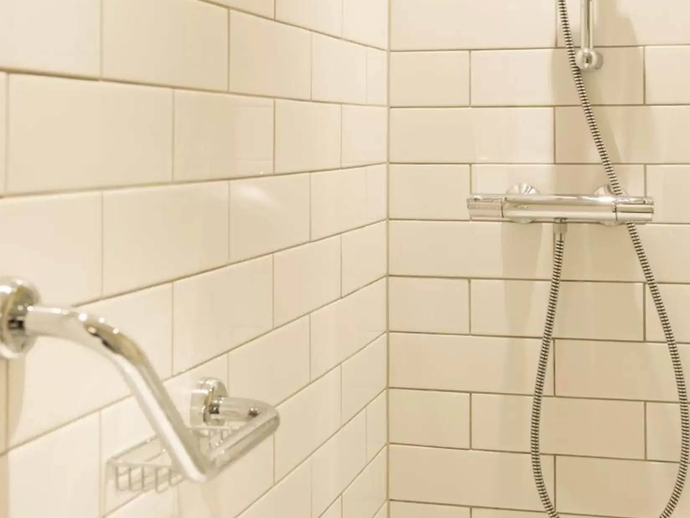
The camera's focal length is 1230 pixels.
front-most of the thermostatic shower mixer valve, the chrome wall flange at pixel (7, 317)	The chrome wall flange.
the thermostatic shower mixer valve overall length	0.30 m.
